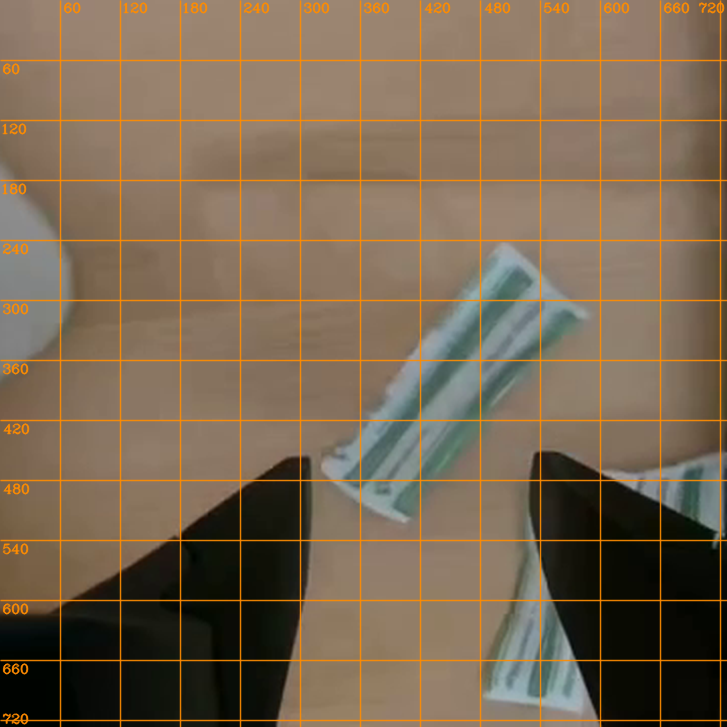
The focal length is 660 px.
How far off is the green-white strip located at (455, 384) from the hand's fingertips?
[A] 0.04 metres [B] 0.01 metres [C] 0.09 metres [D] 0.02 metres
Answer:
C
